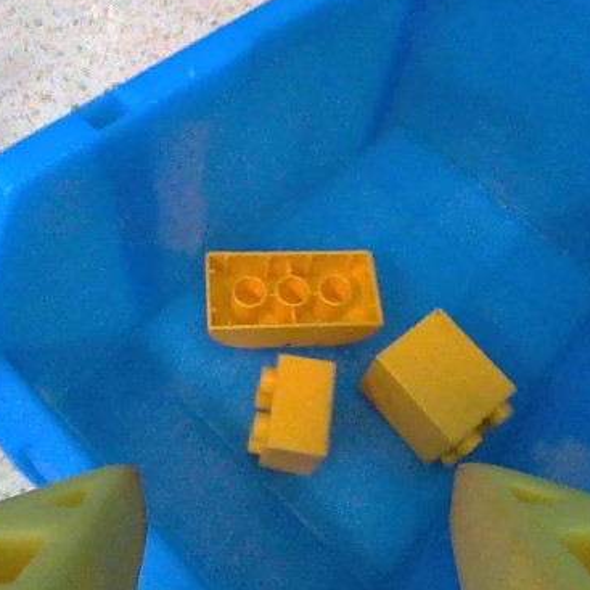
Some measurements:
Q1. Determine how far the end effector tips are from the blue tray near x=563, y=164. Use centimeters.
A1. 21.1 centimeters

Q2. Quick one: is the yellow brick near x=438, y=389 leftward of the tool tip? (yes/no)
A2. no

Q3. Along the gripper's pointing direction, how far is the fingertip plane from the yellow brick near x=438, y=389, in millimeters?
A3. 107 millimeters

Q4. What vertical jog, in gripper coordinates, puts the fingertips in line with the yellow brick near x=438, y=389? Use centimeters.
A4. down: 6.2 centimeters

